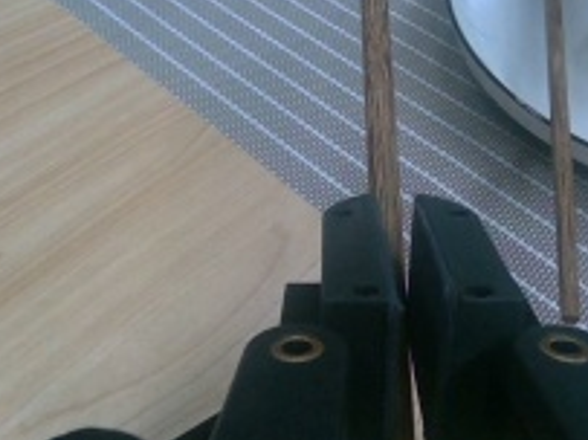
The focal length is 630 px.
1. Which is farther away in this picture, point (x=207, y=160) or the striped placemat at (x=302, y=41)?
the striped placemat at (x=302, y=41)
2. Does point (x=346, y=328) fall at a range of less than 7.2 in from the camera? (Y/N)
Y
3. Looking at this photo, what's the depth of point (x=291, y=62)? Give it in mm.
264 mm
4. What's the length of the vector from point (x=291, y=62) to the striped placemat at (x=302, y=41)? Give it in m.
0.014 m
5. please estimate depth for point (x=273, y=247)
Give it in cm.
21.0 cm
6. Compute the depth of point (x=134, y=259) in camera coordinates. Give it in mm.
210 mm
